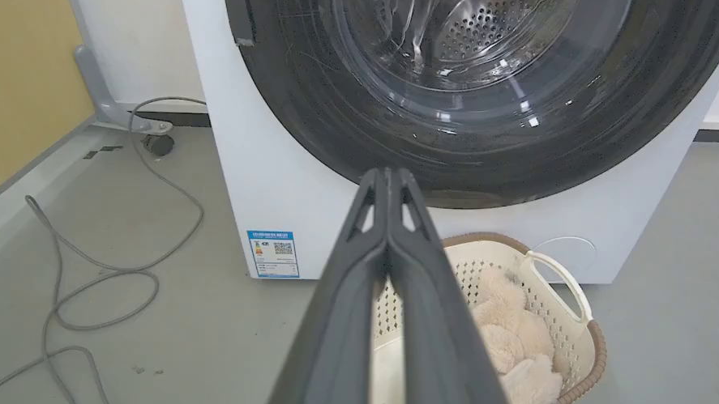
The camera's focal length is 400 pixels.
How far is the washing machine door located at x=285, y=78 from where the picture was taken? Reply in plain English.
The washing machine door located at x=285, y=78 is at a depth of 16.5 in.
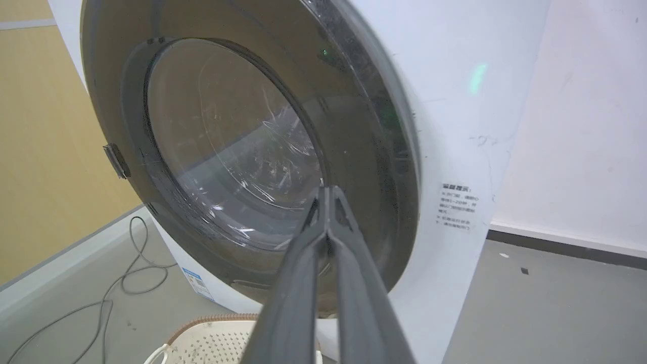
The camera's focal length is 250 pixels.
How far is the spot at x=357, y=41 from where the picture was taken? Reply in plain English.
The spot at x=357, y=41 is at a depth of 6.3 in.
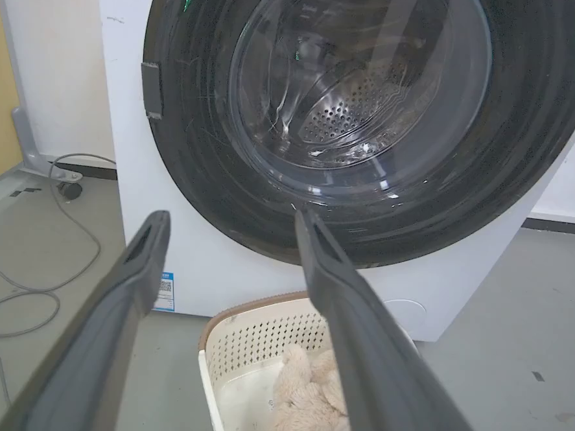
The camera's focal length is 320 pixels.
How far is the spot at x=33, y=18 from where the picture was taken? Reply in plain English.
The spot at x=33, y=18 is at a depth of 29.1 in.
